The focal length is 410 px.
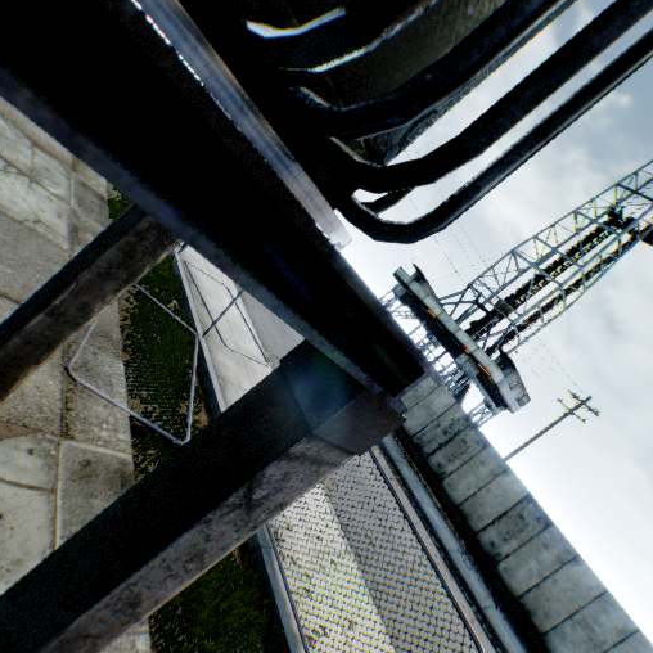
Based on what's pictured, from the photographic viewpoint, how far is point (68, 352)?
5713mm

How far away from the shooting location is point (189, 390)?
25.6ft

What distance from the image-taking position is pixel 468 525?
1684 centimetres

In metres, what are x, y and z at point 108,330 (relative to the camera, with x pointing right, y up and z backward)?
(-3.47, -0.08, -6.76)

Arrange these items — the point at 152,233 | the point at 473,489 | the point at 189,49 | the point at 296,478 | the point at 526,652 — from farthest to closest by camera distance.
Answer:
the point at 473,489
the point at 526,652
the point at 152,233
the point at 296,478
the point at 189,49

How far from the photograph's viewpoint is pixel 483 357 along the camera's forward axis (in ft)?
94.3

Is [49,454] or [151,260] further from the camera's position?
[49,454]

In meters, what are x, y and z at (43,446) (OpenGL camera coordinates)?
(-2.95, -1.26, -4.45)

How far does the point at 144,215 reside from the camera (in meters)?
2.81

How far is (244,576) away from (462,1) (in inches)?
247

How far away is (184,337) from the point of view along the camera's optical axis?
29.6ft

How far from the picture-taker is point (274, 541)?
20.3 ft

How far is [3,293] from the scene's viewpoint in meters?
5.49

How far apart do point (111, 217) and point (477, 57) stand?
36.6ft

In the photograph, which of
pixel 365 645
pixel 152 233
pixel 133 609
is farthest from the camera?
pixel 365 645

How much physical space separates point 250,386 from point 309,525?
11.4 ft

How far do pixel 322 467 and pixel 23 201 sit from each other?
27.3 ft

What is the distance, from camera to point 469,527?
1678 cm

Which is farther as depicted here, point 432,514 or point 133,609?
point 432,514

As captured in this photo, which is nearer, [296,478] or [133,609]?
[296,478]

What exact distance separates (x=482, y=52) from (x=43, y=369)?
5790 mm

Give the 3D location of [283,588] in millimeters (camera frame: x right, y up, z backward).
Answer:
(-604, -3755, -5956)

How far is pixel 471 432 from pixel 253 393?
18922mm
